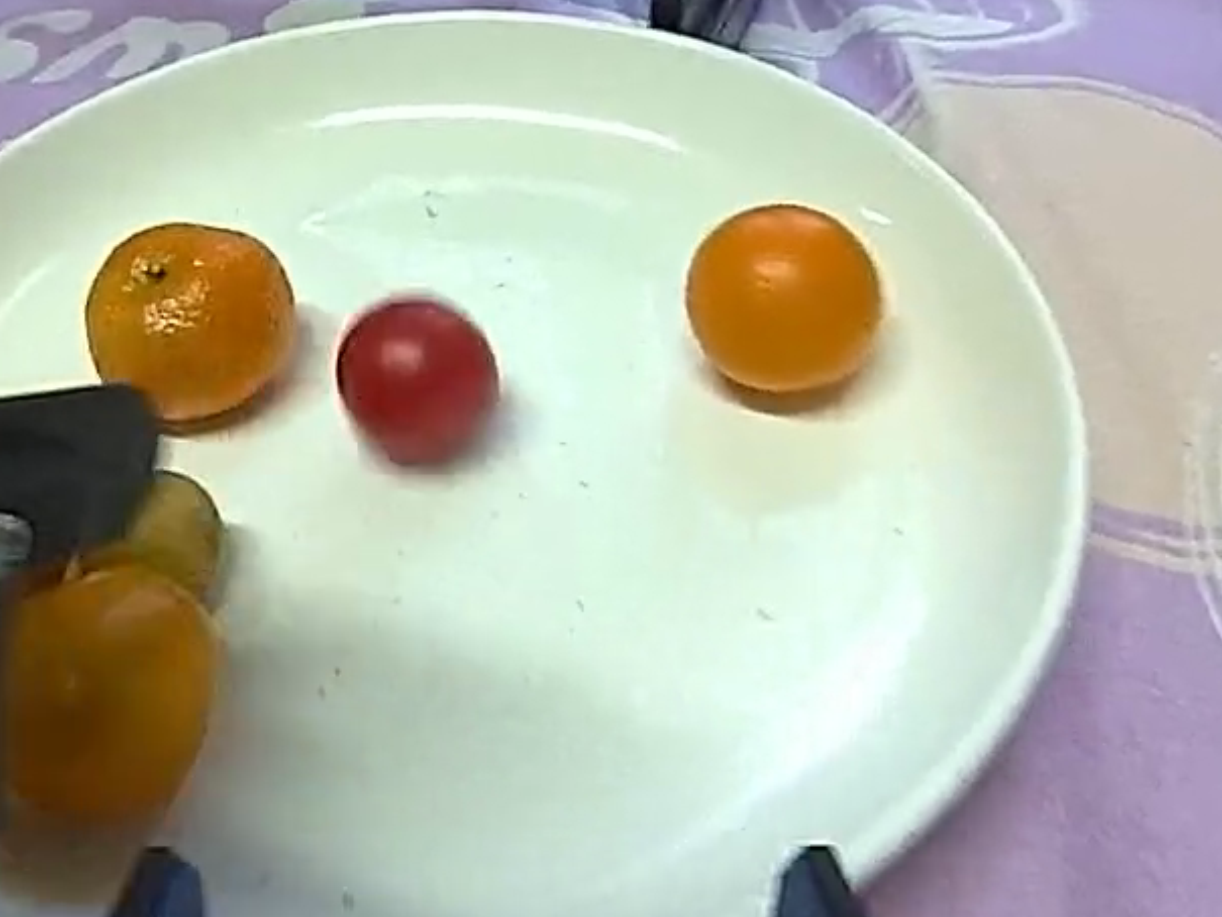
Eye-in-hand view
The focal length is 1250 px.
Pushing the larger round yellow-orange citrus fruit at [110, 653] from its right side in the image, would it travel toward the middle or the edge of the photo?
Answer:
The edge.
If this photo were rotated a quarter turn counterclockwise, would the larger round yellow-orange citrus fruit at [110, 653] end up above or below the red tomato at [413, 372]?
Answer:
Below.
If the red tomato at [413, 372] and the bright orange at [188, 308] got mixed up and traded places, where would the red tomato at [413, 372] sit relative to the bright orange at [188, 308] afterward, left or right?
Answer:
Left.
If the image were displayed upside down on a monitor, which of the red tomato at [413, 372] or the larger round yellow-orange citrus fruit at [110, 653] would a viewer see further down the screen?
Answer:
The red tomato.
